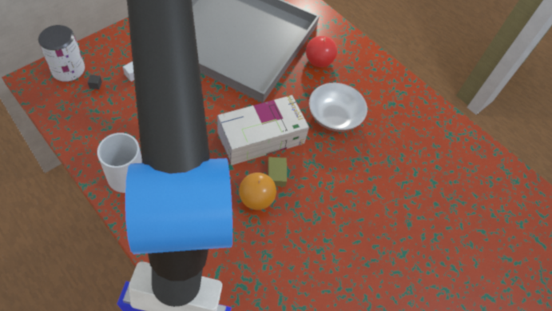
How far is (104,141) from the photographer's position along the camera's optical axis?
910 mm

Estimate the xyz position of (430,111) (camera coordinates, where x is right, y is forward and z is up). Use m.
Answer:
(0.355, 1.154, 0.102)

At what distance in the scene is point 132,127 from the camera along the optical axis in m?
1.048

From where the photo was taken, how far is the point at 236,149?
0.979 meters

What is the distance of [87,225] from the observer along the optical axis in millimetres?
1816

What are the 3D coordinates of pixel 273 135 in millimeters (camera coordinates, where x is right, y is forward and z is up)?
(-5, 998, 41)

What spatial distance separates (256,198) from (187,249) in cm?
58.6

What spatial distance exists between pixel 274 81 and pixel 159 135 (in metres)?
0.807

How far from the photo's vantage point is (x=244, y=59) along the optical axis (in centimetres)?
117.7

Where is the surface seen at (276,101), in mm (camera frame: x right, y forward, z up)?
(2, 1045, 116)

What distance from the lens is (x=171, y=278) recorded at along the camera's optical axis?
385 mm

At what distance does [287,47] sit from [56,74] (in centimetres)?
54.3

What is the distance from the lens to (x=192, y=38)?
0.360 m

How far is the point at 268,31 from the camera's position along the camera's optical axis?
1.233 meters

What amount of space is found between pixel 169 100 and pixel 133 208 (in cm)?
7.8

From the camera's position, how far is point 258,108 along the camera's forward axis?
3.379 ft
